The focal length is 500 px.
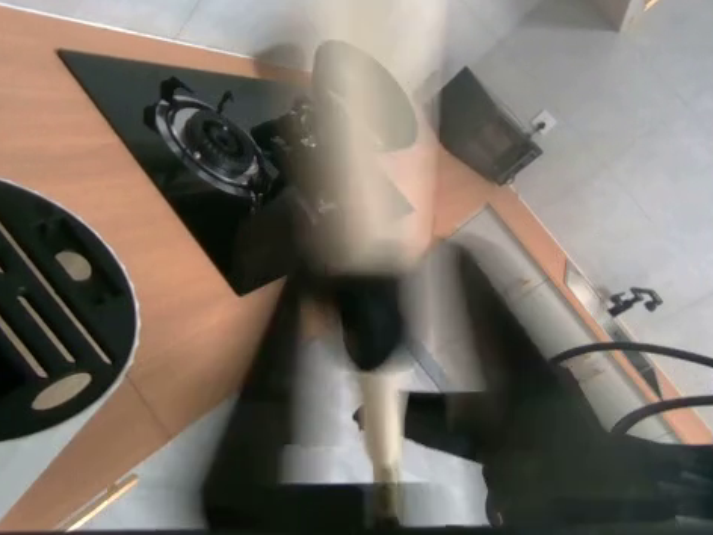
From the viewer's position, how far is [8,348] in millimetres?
197

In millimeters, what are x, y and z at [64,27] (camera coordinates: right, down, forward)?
(-417, -342, 683)

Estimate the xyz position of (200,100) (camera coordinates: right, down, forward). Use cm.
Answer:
(-25.2, -26.9, 78.1)

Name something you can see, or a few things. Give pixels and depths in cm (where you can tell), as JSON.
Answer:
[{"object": "black gas hob", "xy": [222, 141], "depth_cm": 77.7}, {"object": "knife", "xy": [358, 148]}]

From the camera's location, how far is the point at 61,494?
0.35 meters

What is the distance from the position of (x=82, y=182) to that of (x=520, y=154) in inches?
54.91

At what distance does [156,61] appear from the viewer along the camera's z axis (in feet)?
2.65

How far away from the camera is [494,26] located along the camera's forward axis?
1.62 meters

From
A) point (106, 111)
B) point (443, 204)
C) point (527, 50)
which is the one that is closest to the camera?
point (106, 111)

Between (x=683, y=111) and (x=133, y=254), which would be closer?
(x=133, y=254)

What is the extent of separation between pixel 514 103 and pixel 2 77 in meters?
1.57

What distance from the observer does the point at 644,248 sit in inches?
63.03

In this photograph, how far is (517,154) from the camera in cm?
161.3

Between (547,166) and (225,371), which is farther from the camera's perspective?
(547,166)

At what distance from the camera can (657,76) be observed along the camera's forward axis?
4.924 feet

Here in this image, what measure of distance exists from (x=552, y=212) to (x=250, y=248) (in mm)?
1337

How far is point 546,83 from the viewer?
1.67 metres

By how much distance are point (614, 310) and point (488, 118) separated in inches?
29.92
